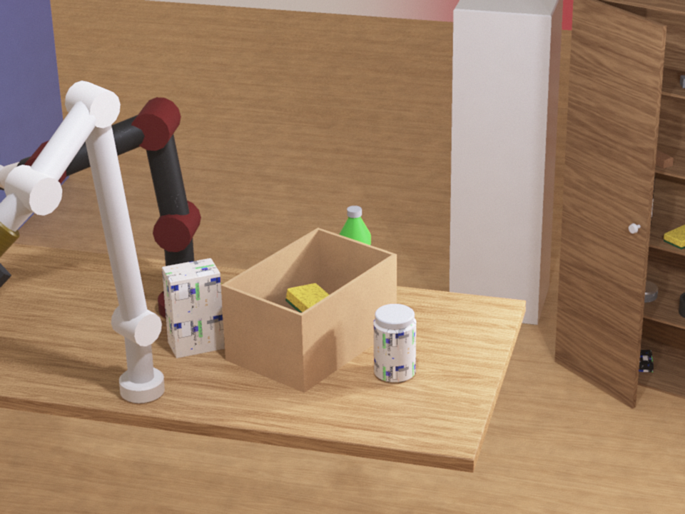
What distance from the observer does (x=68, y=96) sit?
2722 millimetres

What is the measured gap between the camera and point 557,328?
4838 mm

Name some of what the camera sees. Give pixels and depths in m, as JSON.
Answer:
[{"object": "jar", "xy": [394, 343], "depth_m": 3.012}]

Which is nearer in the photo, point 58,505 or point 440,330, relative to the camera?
point 440,330

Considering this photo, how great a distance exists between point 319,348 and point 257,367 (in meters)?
0.14

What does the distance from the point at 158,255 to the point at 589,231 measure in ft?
5.51

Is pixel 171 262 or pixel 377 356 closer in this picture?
pixel 377 356

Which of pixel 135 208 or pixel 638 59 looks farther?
pixel 135 208

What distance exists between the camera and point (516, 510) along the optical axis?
13.928 ft

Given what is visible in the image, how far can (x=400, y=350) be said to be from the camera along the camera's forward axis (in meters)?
3.02

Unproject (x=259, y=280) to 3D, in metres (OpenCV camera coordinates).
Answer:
(-0.164, 0.047, 3.149)

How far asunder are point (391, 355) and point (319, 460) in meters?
1.50

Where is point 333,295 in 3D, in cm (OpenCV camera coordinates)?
(-1.7, 7.4, 302.2)

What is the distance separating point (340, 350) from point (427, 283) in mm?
2287

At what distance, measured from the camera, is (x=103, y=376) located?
309.9 cm

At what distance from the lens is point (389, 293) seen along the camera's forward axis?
10.442 ft

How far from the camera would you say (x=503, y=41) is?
4.68 meters

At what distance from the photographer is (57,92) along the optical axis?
596.1 cm
